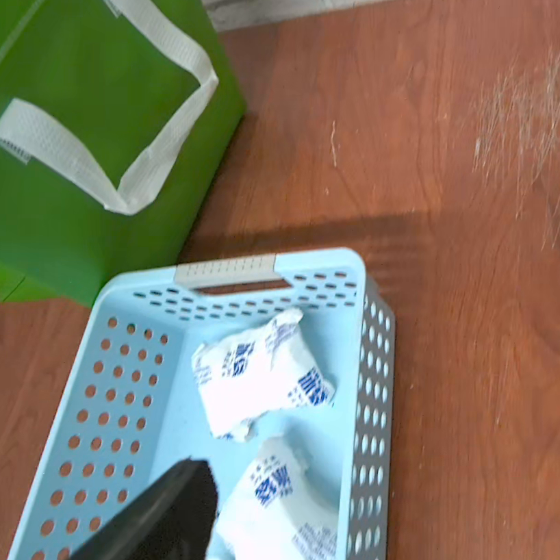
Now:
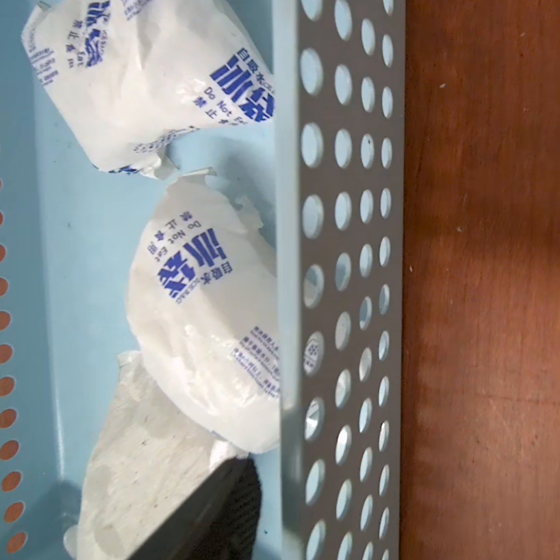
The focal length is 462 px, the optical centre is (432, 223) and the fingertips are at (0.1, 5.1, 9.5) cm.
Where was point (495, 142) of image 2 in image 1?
[438, 415]
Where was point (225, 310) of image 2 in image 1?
[290, 513]
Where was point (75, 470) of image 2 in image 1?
out of view
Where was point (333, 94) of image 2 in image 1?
[364, 391]
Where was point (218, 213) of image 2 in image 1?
[287, 457]
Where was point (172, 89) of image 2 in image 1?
[280, 389]
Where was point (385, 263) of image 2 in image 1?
[380, 483]
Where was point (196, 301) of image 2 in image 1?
[276, 506]
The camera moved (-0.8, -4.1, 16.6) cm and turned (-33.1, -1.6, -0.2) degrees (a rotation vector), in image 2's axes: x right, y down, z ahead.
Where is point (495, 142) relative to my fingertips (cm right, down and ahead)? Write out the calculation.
Same point in image 1: (438, 415)
Lens distortion: small
Without the rotation = (438, 415) rotated by (33.1, 1.6, 0.2) degrees = (450, 137)
Parallax in x = 450 − 495 = -45 px
Pixels from centre = 450 − 432 = 18 px
Depth = (focal length × move right − pixels from centre × move ahead) / parallax = (462 × (-0.8) − 18 × 16.6) / (-45) = (-369.6 − 298.8) / (-45) = -668.4 / (-45) = 14.9 cm
Right of the camera = (x − centre x) × depth / focal length = (495 − 432) × 14.9 / 462 = 2.0 cm
Down from the camera = (y − centre y) × depth / focal length = (142 − 223) × 14.9 / 462 = -2.6 cm
Offset = (right, down, depth) − fingertips = (2.0, -2.6, 14.9) − (0.1, 5.1, 9.5) = (1.9, -7.7, 5.4) cm
Between the fingers? no
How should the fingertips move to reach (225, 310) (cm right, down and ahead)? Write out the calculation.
Same point in image 1: (290, 513)
Lens distortion: small
Without the rotation = (290, 513) rotated by (33.1, 1.6, 0.2) degrees = (324, 214)
Parallax in x = 324 − 225 = 99 px
Pixels from centre = 324 − 432 = -108 px
Depth = (focal length × move right − pixels from centre × move ahead) / parallax = (462 × (-0.8) − (-108) × 16.6) / 99 = (-369.6 − (-1792.8)) / 99 = 1423.2 / 99 = 14.4 cm
Right of the camera ≈ -6.4 cm
Down from the camera ≈ 2.5 cm
Offset = (right, down, depth) − fingertips = (-6.4, 2.5, 14.4) − (0.1, 5.1, 9.5) = (-6.5, -2.6, 4.9) cm
Between the fingers? no
